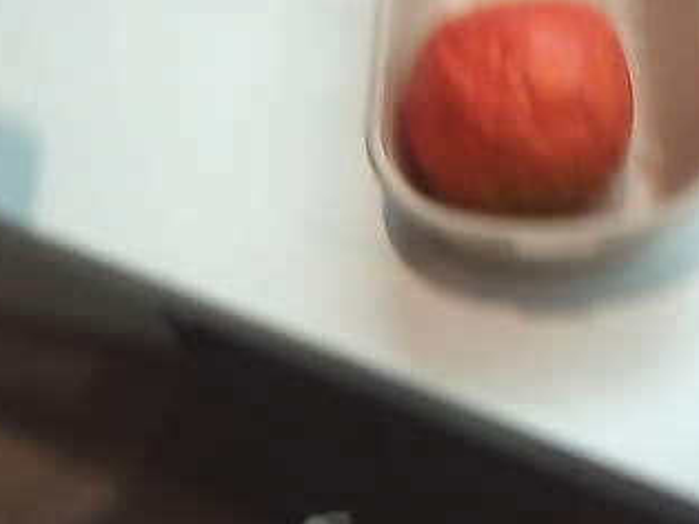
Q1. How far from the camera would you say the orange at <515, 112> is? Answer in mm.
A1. That's 292 millimetres.

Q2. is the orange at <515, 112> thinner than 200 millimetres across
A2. Yes

